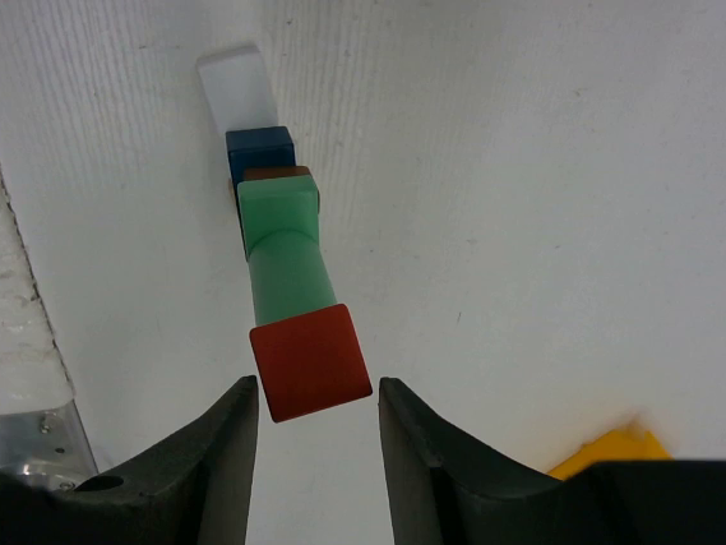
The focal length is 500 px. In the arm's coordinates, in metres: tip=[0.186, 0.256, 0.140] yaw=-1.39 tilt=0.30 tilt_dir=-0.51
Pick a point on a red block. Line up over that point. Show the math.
Red block: pixel (308, 361)
Going straight down, the gripper lands at: (323, 374)
Error right in the image ~ -0.005 m
Error up in the image ~ 0.008 m
Image right, in the arm's axes = (cos(yaw), sin(yaw)) = (cos(-1.39), sin(-1.39)) = (0.180, -0.984)
Image up, in the arm's axes = (-sin(yaw), cos(yaw)) = (0.984, 0.180)
Move = error right * image right + error up * image up = -0.005 * (0.180, -0.984) + 0.008 * (0.984, 0.180) = (0.007, 0.006) m
Goal = tip + move = (0.186, 0.256) + (0.007, 0.006) = (0.193, 0.262) m
Distance to move = sqrt(0.007**2 + 0.006**2) = 0.009 m
Lined up already (within 0.02 m)? 0.009 < 0.02, so yes
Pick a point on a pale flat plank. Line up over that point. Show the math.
Pale flat plank: pixel (231, 79)
Going straight down, the gripper lands at: (323, 374)
Error right in the image ~ -0.015 m
Error up in the image ~ 0.051 m
Image right, in the arm's axes = (cos(yaw), sin(yaw)) = (cos(-1.39), sin(-1.39)) = (0.180, -0.984)
Image up, in the arm's axes = (-sin(yaw), cos(yaw)) = (0.984, 0.180)
Move = error right * image right + error up * image up = -0.015 * (0.180, -0.984) + 0.051 * (0.984, 0.180) = (0.047, 0.024) m
Goal = tip + move = (0.186, 0.256) + (0.047, 0.024) = (0.233, 0.280) m
Distance to move = sqrt(0.047**2 + 0.024**2) = 0.053 m
Lined up already (within 0.02 m)? 0.053 >= 0.02, so no
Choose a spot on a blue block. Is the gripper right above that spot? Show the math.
Blue block: pixel (257, 149)
Going straight down, the gripper lands at: (323, 374)
Error right in the image ~ -0.008 m
Error up in the image ~ 0.029 m
Image right, in the arm's axes = (cos(yaw), sin(yaw)) = (cos(-1.39), sin(-1.39)) = (0.180, -0.984)
Image up, in the arm's axes = (-sin(yaw), cos(yaw)) = (0.984, 0.180)
Move = error right * image right + error up * image up = -0.008 * (0.180, -0.984) + 0.029 * (0.984, 0.180) = (0.027, 0.013) m
Goal = tip + move = (0.186, 0.256) + (0.027, 0.013) = (0.213, 0.269) m
Distance to move = sqrt(0.027**2 + 0.013**2) = 0.030 m
Lined up (within 0.02 m)? 0.030 >= 0.02, so no
